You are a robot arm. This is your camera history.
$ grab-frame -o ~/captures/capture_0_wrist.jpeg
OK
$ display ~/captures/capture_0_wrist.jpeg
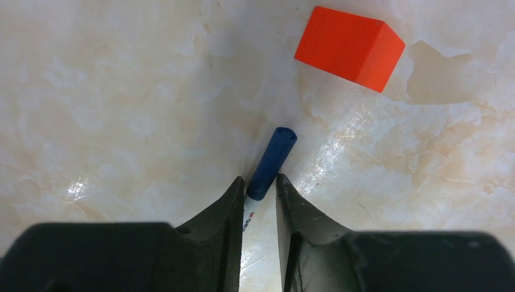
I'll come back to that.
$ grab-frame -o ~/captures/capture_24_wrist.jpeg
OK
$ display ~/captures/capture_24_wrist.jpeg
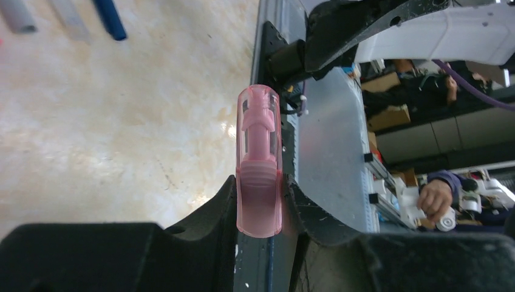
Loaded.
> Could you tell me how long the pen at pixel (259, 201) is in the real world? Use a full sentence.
From one end to the other, the pen at pixel (259, 201) is roughly 77 mm.
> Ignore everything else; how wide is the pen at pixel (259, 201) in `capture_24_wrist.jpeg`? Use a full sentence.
The pen at pixel (259, 201) in `capture_24_wrist.jpeg` is roughly 23 mm across.
